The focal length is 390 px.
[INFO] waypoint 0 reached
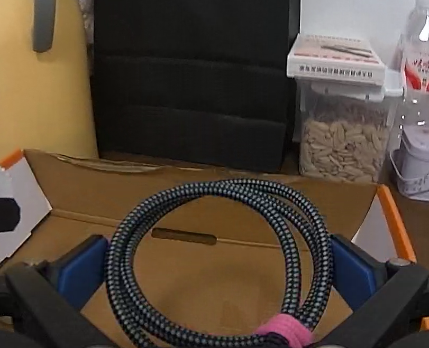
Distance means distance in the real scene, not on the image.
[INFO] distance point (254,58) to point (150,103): 0.146 meters
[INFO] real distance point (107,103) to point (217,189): 0.397 meters
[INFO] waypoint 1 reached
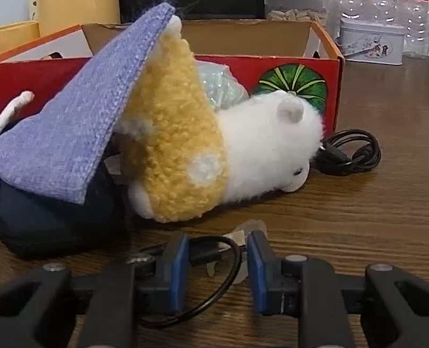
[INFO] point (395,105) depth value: 0.400 meters
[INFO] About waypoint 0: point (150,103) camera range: 0.487 meters
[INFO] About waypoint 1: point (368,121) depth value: 0.356 meters
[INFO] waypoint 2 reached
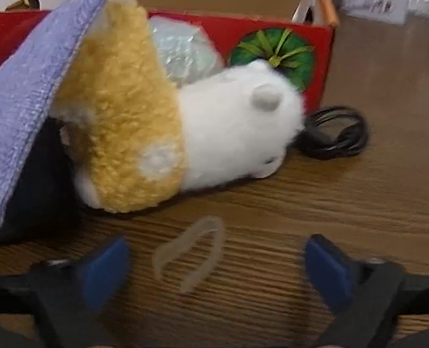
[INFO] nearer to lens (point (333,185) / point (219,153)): point (219,153)
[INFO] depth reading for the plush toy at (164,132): 0.172 meters
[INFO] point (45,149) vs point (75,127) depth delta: 0.037 meters
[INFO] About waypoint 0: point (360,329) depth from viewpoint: 0.066 meters
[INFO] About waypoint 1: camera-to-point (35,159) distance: 0.173 meters
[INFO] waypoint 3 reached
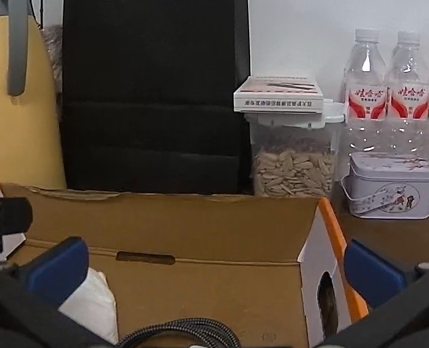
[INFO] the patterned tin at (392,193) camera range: 0.436 meters
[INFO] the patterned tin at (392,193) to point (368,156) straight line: 0.064 meters
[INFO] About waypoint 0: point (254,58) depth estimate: 0.421 meters
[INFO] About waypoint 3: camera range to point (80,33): 0.496 meters
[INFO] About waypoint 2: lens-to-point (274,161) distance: 0.210 meters
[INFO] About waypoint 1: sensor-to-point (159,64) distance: 0.177 meters
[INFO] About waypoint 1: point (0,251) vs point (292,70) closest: point (0,251)
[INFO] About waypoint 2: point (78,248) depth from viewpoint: 0.179 meters
